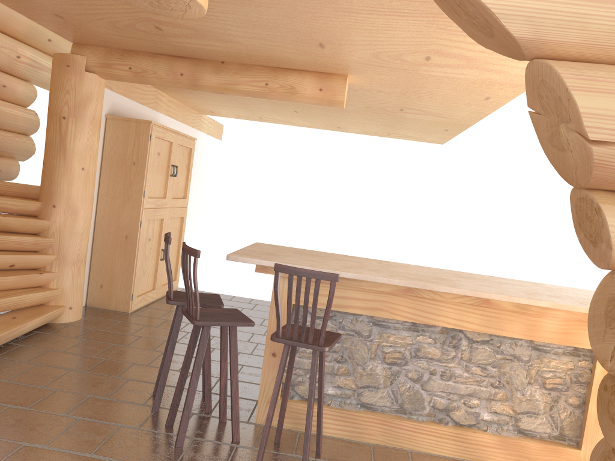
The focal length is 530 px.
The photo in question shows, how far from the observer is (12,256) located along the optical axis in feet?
17.8

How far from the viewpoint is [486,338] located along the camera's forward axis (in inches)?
153

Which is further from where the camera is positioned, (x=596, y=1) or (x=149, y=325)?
(x=149, y=325)

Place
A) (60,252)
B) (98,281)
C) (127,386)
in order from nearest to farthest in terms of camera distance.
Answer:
(127,386), (60,252), (98,281)

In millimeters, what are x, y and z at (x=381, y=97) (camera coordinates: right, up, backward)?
(890, 1596, -6392)

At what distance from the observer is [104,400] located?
13.3 feet

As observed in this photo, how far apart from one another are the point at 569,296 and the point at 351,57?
8.90 feet

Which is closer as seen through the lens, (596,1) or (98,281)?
(596,1)

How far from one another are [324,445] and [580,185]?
254 centimetres

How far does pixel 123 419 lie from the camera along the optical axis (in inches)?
149

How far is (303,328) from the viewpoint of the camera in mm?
3266

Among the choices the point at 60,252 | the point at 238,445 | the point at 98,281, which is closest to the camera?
the point at 238,445

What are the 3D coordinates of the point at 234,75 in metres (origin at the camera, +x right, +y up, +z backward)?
(-0.76, 1.62, -5.57)

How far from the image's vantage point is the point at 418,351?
3.93 metres

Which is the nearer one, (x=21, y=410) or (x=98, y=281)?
(x=21, y=410)

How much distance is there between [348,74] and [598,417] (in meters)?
4.00

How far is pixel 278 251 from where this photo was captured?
447cm

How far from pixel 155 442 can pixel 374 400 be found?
158 cm

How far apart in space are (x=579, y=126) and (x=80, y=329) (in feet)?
17.3

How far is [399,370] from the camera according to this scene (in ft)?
13.1

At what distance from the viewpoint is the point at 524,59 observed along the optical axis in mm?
2304

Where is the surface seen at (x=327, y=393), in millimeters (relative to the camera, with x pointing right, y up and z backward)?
(147, -1230, -4016)

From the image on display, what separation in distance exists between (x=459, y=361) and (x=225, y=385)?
1735 millimetres
